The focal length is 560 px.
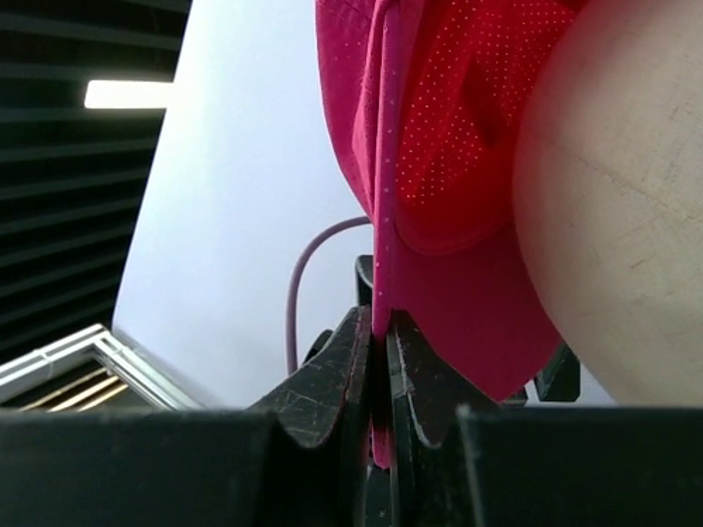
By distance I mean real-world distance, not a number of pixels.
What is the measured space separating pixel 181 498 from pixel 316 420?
45mm

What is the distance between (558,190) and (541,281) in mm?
34

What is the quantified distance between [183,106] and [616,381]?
669 millimetres

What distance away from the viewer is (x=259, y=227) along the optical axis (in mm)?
704

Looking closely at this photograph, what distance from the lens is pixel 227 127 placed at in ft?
2.26

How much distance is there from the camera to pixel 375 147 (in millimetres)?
139

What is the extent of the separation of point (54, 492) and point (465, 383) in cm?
7.0

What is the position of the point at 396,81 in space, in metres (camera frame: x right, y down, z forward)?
(0.010, -0.041, 0.123)

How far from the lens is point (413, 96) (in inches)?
7.34

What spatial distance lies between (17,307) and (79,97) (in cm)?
94.5

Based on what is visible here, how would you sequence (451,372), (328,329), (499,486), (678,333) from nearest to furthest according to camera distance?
(499,486) < (451,372) < (678,333) < (328,329)

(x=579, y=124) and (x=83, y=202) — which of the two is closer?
(x=579, y=124)

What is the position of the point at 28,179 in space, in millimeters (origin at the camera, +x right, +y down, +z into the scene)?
(-1229, -321, 2157)

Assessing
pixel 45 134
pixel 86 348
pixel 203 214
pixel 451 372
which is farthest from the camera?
pixel 45 134

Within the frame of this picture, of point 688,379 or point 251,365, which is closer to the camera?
point 688,379

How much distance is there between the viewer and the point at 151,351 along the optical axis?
0.87 m

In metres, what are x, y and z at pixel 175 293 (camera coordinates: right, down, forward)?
(-0.251, 0.043, 0.809)

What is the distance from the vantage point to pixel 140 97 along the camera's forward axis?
2390 millimetres

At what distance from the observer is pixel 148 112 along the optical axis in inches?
97.52

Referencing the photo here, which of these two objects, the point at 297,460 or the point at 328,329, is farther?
the point at 328,329

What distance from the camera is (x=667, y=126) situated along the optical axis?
12.6cm

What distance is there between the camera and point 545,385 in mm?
293

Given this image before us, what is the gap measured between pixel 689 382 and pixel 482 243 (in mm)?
89
